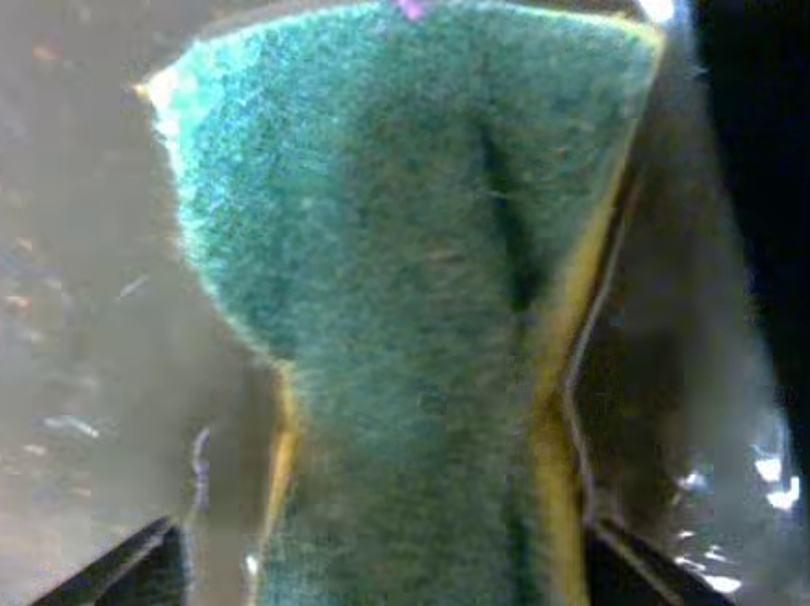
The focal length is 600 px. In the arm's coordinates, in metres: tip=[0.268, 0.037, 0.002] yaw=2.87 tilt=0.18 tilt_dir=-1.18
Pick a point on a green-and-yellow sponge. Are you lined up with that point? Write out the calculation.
Green-and-yellow sponge: at (406, 317)
Spot straight below the gripper: (380, 552)
Error right in the image ~ 0.004 m
Error up in the image ~ 0.041 m
Image right, in the arm's axes = (cos(yaw), sin(yaw)) = (cos(2.87), sin(2.87)) = (-0.963, 0.268)
Image up, in the arm's axes = (-sin(yaw), cos(yaw)) = (-0.268, -0.963)
Move = error right * image right + error up * image up = 0.004 * (-0.963, 0.268) + 0.041 * (-0.268, -0.963) = (-0.015, -0.038) m
Goal = tip + move = (0.268, 0.037) + (-0.015, -0.038) = (0.253, -0.001) m
Length of the move = sqrt((-0.015)**2 + (-0.038)**2) = 0.041 m
Lined up (within 0.02 m)? 0.041 >= 0.02, so no
